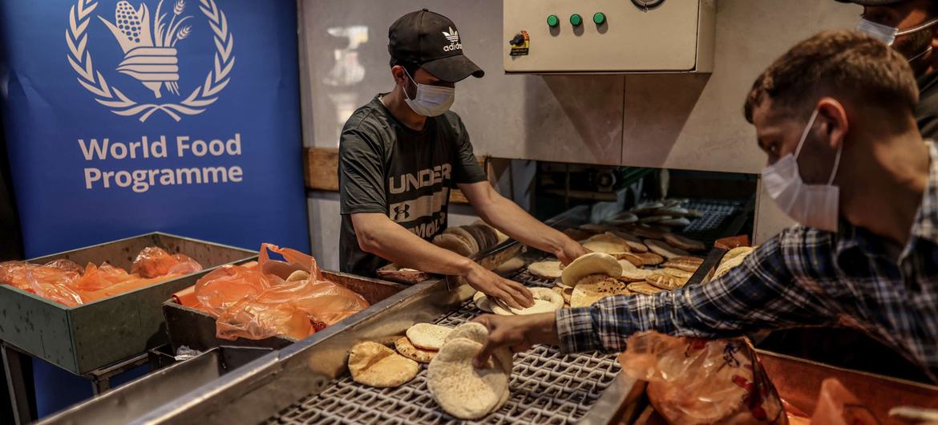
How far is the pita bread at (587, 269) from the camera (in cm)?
223.2
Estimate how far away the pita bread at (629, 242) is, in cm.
290.8
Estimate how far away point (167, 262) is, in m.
2.86
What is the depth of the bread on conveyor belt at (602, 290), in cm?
215.8
